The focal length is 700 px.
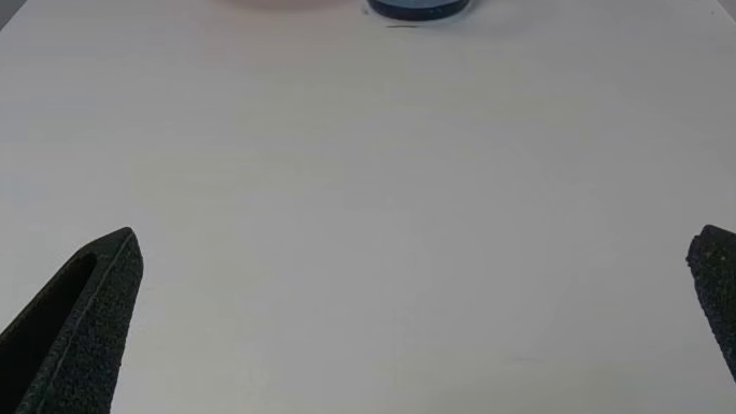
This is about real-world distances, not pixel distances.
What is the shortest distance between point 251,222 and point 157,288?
5.4 cm

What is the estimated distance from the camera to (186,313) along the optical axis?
0.907 feet

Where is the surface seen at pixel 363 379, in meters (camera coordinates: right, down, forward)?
(-0.002, 0.063, 0.248)

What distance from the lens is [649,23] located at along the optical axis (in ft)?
1.479

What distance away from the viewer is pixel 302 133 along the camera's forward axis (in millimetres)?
371

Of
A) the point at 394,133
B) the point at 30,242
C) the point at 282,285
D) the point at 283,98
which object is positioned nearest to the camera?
the point at 282,285

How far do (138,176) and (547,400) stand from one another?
0.737 feet

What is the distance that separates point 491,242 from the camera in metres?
0.301

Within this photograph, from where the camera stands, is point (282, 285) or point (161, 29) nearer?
point (282, 285)

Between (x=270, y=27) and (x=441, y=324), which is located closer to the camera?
(x=441, y=324)

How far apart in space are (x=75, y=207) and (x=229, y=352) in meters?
0.126

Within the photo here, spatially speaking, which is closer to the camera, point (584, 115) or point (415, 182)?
point (415, 182)

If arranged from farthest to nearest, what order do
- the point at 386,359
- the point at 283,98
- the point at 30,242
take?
the point at 283,98 > the point at 30,242 > the point at 386,359

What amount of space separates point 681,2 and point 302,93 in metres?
0.262

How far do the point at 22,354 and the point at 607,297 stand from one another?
23.4cm

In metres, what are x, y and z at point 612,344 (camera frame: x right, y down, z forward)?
(0.092, 0.052, 0.256)

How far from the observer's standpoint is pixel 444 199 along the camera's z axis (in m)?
0.325

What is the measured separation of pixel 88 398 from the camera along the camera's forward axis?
0.094m

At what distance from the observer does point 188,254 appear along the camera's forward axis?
0.304 metres

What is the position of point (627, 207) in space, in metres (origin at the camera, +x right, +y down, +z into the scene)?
(0.118, 0.000, 0.316)

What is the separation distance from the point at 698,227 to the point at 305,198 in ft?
0.580

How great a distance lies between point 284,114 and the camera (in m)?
0.387

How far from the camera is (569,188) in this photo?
327 millimetres
